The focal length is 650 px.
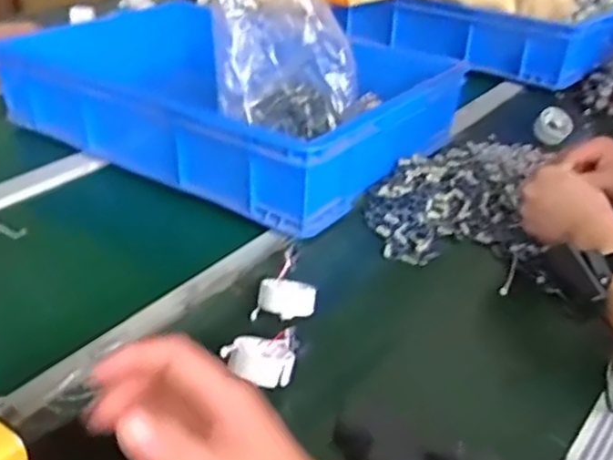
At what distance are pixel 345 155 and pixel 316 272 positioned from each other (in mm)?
171

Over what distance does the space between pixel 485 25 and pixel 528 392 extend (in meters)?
0.870

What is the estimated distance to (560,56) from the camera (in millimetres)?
1236

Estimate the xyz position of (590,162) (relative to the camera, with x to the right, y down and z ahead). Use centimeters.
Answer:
(33.2, -7.7, 78.4)

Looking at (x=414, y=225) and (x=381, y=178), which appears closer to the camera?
(x=414, y=225)

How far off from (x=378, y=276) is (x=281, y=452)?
1.314 feet

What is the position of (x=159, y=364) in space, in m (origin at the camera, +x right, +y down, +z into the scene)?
(-0.074, 0.068, 0.320)

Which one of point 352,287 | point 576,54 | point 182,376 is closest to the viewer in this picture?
point 182,376

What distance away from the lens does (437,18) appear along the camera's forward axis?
1336 mm

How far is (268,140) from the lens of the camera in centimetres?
72.0

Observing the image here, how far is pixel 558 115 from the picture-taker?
1.086 m

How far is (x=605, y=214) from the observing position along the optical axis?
0.657m

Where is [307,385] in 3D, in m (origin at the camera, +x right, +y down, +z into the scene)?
(0.001, 0.141, 0.578)

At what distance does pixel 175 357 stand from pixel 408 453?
13.5cm

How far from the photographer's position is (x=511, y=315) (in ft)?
2.306

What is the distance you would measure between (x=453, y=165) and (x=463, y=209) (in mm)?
106

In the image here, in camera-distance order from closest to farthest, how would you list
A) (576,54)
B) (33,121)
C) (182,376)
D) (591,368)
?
(182,376), (591,368), (33,121), (576,54)

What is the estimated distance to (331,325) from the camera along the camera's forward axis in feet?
2.098

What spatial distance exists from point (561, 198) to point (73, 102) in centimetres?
65.2

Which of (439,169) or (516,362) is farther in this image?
(439,169)

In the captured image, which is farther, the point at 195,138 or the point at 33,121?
the point at 33,121

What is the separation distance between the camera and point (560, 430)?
552mm

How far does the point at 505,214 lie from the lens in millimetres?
828
